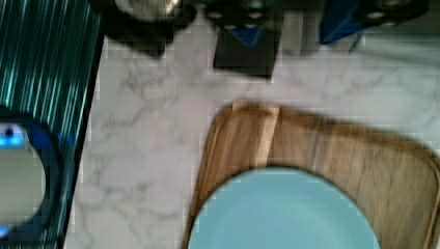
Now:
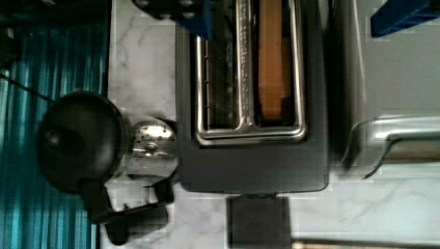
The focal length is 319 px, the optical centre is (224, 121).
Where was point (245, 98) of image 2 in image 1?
out of view
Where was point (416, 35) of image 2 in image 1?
out of view
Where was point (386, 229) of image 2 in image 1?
[363, 112]
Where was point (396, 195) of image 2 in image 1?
[383, 83]
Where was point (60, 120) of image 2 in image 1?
out of view
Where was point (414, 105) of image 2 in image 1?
out of view
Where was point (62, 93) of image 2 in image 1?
out of view
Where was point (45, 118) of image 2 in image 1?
out of view
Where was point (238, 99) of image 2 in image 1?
out of view
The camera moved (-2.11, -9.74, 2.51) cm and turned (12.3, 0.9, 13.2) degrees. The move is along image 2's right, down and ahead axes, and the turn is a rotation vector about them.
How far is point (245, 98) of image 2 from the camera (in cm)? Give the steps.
Match in image 1: out of view, so can't triangulate
Depth by eye ≈ 28.5 cm
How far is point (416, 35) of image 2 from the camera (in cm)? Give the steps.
Match in image 1: out of view, so can't triangulate
Depth by eye ≈ 23.4 cm
